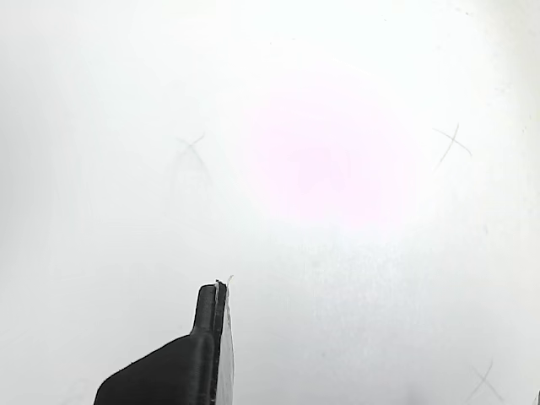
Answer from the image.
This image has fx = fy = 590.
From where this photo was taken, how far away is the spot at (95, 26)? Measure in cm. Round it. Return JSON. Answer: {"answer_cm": 24}
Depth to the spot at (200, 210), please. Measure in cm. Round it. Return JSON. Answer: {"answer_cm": 21}
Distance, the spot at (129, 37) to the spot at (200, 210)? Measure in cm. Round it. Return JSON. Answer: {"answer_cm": 9}
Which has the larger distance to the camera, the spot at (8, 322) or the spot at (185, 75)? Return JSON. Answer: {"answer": "spot at (185, 75)"}
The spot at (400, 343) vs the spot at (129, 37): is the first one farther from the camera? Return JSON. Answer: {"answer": false}
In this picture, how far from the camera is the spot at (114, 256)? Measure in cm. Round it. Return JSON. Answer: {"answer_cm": 21}
